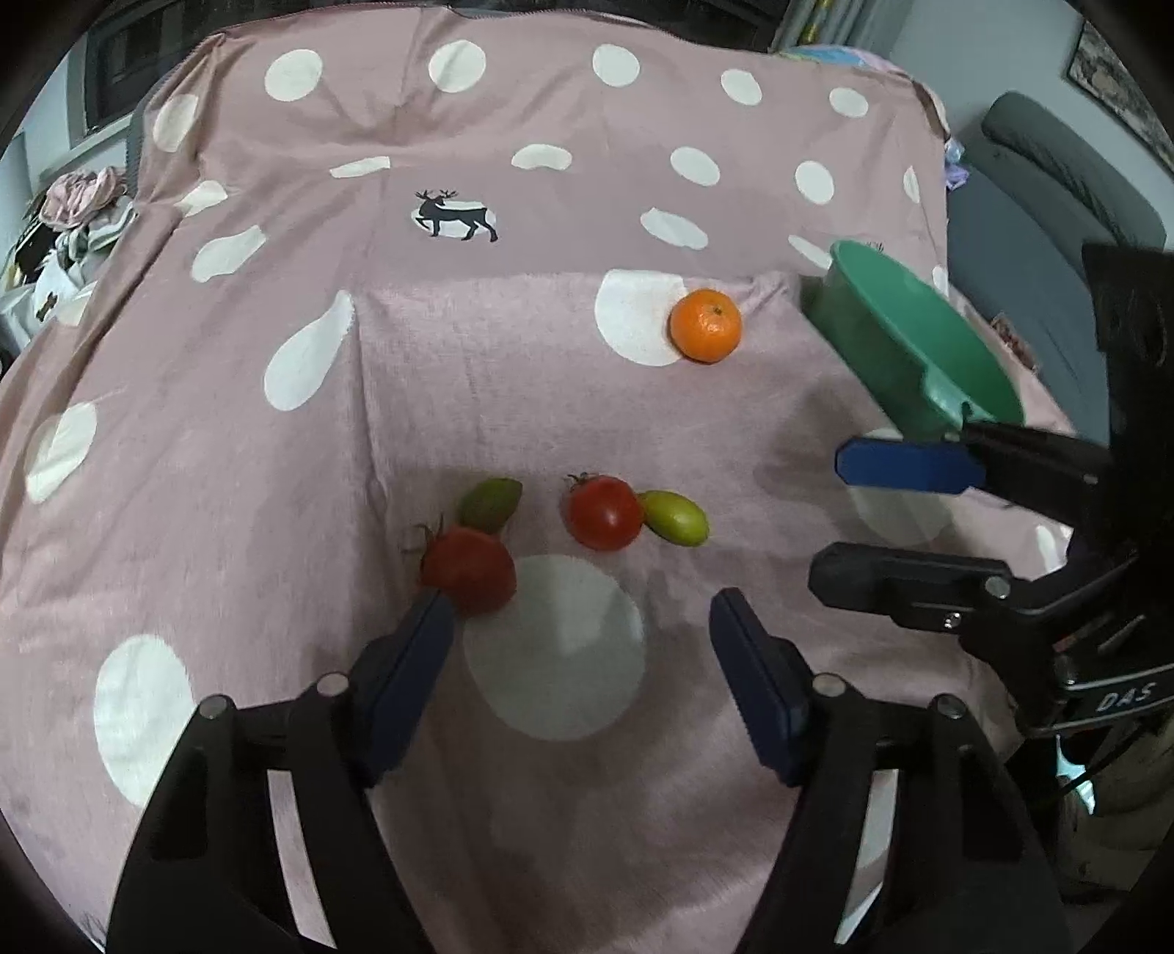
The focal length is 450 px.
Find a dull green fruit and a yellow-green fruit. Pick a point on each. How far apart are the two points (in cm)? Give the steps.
Dull green fruit: at (489, 505), depth ≈ 16.6 cm
Yellow-green fruit: at (676, 517), depth ≈ 18.0 cm
Difference across the image ≈ 7.3 cm
Depth difference = 18.0 - 16.6 = 1.4 cm
Total distance = √(difference across the image² + depth difference²) = √(7.3² + 1.4²) = 7.4 cm
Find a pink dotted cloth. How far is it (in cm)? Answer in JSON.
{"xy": [219, 514], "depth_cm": 14.3}
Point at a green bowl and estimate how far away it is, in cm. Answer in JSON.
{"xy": [910, 344], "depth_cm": 20.2}
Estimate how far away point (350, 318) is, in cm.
18.1
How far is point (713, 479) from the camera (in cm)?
21.3
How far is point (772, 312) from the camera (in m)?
0.274
